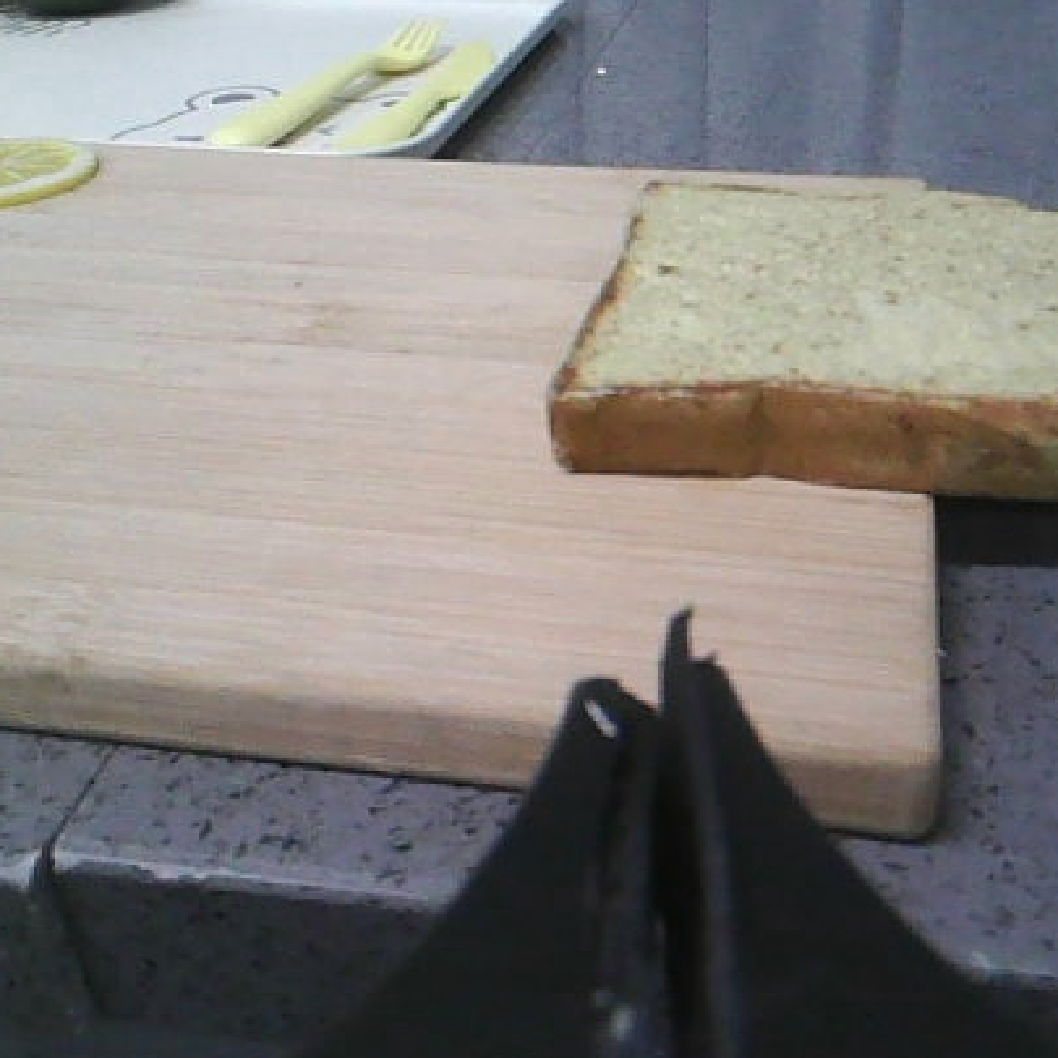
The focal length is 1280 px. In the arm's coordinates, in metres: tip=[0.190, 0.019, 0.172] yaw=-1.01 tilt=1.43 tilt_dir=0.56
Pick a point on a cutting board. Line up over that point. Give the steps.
Cutting board: pixel (176, 442)
Where the gripper would land: below the image
Offset right in the image ≈ -0.100 m
Offset up in the image ≈ 0.144 m
Image right, in the arm's axes = (cos(yaw), sin(yaw)) = (cos(-1.01), sin(-1.01)) = (0.532, -0.847)
Image up, in the arm's axes = (-sin(yaw), cos(yaw)) = (0.847, 0.532)
Move = offset right × image right + offset up × image up = -0.100 × (0.532, -0.847) + 0.144 × (0.847, 0.532) = (0.069, 0.161) m
New position = tip + move = (0.190, 0.019) + (0.069, 0.161) = (0.259, 0.180) m
Distance to move = √(0.069² + 0.161²) = 0.175 m
Lined up before moving (within 0.02 m)? 0.175 ≥ 0.02, so no
